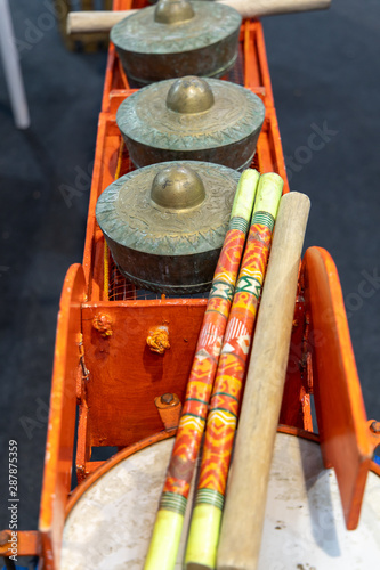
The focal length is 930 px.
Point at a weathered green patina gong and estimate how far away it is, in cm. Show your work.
Pixel: (192, 122)
Edge pixels: (118, 122), (263, 121)
Apparent span = sqrt((263 - 118)**2 + (122 - 121)**2) = 145 px
Real span ~ 19.0 cm
Distance = focal length * real span / apparent span = 930 * 19.0 / 145 = 121.9 cm
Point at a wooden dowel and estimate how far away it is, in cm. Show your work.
Pixel: (94, 21)
Edge pixels: (66, 25), (136, 10)
Apparent span = sqrt((136 - 66)**2 + (25 - 10)**2) = 72 px
Real span ~ 12.2 cm
Distance = focal length * real span / apparent span = 930 * 12.2 / 72 = 157.6 cm
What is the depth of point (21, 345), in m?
1.635
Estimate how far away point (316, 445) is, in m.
0.976
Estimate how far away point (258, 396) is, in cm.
92.3
